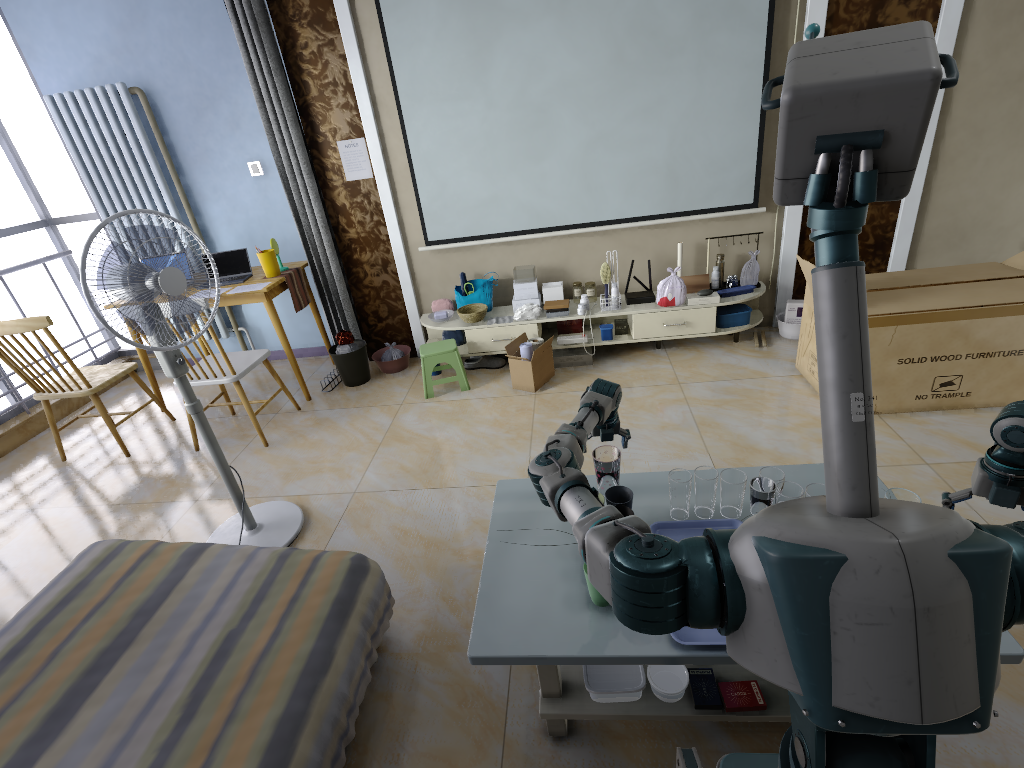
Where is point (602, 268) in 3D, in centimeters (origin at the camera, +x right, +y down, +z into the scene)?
(52.7, -67.2, 303.2)

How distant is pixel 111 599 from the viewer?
1.407 meters

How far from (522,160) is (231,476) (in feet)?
7.251

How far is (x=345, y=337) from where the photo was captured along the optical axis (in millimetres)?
3305

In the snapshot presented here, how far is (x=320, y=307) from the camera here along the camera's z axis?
148.65 inches

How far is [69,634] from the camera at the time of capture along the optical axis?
4.318 ft

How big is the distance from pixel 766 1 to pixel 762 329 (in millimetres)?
1754

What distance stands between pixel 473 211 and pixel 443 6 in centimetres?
101.4

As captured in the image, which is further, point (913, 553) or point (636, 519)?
point (636, 519)

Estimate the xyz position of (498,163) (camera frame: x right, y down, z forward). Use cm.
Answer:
(-7.7, -126.5, 299.0)

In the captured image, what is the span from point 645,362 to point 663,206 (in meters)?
0.912

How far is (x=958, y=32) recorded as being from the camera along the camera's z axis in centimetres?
258.0

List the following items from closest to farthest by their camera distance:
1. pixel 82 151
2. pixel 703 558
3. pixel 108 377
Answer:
pixel 703 558 → pixel 108 377 → pixel 82 151

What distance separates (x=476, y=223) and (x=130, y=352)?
10.033ft

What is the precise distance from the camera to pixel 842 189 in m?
0.550

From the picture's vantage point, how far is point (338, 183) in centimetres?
317.0

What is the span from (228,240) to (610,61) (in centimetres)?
271.0

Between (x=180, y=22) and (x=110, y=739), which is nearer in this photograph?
(x=110, y=739)

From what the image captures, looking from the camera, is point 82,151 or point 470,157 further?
point 82,151

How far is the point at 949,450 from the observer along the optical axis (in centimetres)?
211.9

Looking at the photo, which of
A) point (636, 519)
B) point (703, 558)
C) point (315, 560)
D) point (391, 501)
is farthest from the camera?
point (391, 501)

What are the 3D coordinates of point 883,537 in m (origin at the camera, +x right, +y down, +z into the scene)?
(0.376, 0.155, 0.527)

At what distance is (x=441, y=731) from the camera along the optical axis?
4.620 feet
